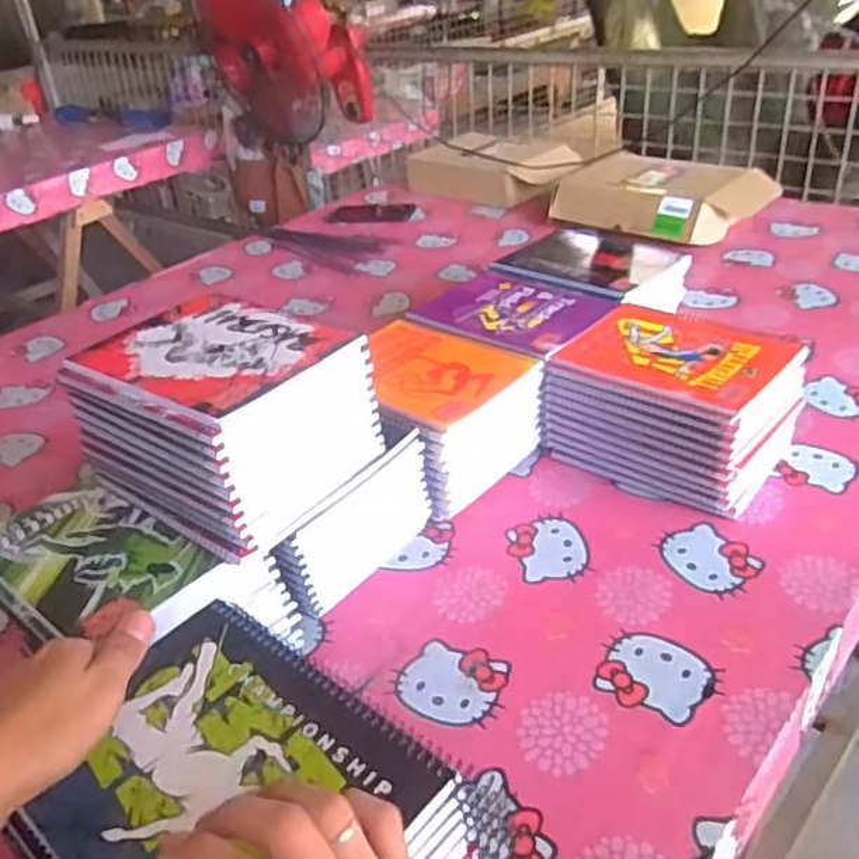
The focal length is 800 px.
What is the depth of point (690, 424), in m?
0.740
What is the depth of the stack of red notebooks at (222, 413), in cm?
65.1
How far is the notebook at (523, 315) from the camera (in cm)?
89.5
